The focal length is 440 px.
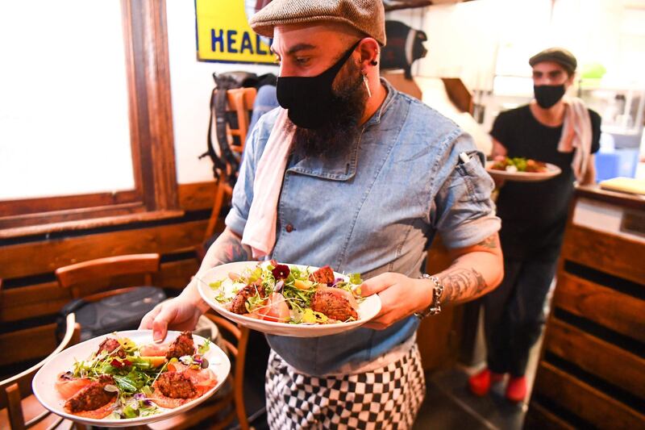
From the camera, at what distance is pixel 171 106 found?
2.28 m

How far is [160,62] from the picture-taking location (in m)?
2.13

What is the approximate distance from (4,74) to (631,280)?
9.00ft

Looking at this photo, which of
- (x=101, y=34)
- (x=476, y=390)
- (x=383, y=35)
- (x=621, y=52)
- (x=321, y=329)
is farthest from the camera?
(x=476, y=390)

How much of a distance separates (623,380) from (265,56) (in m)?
2.21

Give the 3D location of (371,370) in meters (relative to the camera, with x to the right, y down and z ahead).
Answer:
(0.13, 0.42, 1.19)

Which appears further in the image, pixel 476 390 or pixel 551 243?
pixel 476 390

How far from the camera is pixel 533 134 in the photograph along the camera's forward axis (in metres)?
1.98

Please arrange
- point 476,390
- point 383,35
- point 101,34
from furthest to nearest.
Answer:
1. point 476,390
2. point 101,34
3. point 383,35

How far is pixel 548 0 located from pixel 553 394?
1744mm

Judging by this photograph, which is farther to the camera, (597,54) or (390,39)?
(390,39)

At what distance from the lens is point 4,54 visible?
6.17ft

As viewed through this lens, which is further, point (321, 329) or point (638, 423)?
point (638, 423)

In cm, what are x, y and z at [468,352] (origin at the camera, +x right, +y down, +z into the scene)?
(93, 87, 282)

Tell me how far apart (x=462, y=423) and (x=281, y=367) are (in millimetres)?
1559

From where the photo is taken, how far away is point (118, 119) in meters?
2.21

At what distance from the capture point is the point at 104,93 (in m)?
2.15

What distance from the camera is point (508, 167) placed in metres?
1.96

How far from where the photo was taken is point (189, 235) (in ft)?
8.47

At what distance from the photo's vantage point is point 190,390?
34.0 inches

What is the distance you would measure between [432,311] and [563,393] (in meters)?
1.44

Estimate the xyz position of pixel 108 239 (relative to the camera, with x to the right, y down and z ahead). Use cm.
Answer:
(-112, 13, 231)

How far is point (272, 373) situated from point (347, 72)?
0.91m
